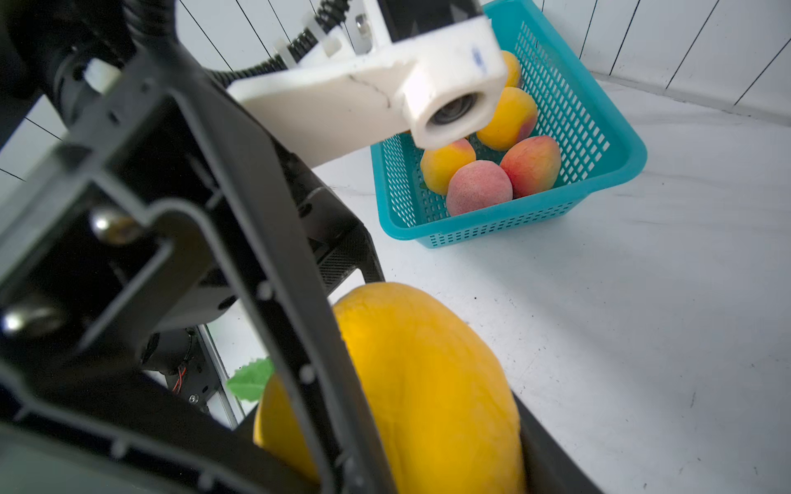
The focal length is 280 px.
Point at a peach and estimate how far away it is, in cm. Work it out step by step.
Position in the image: (479, 187)
Edges: (448, 193), (507, 176)
Span in the image = √((507 − 448)² + (193 − 176)²) = 61 px
Actual span ≈ 7.0 cm
Distance = focal length × actual span / span in the image = 280 × 7.0 / 61 = 32.1 cm
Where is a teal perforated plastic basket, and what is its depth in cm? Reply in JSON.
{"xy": [602, 150], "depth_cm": 29.3}
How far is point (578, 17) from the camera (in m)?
0.433
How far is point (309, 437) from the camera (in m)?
0.051
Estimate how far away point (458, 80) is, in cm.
9.0
